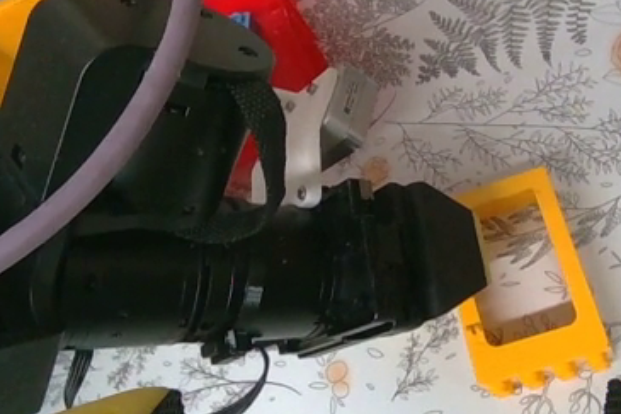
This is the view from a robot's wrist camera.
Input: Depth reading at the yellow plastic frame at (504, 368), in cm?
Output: 31.1 centimeters
